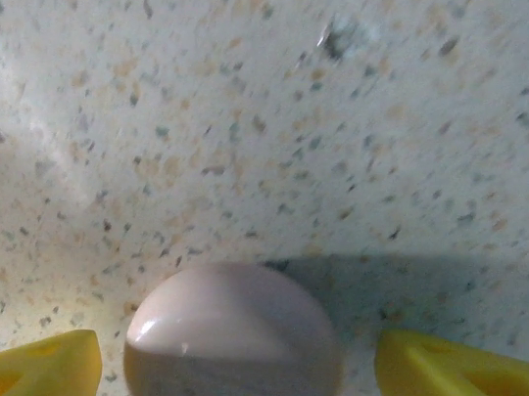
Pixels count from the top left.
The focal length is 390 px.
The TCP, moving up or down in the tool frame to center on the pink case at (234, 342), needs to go 13 mm up.
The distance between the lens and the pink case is 77 mm.
